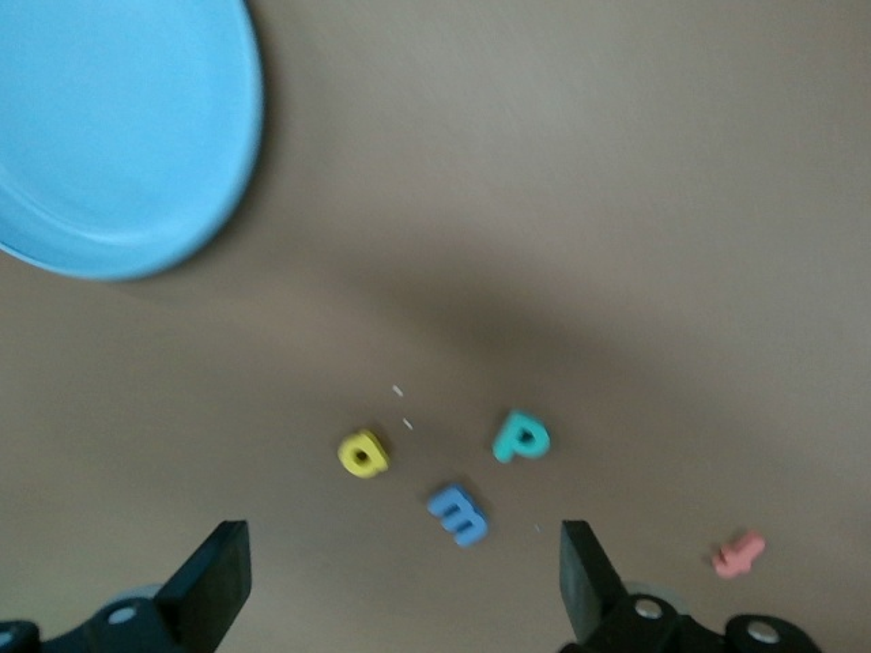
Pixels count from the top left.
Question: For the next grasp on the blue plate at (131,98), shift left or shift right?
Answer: left

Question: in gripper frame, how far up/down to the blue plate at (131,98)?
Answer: up: 6.8 inches

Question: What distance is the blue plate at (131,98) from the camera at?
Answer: 10.6 inches

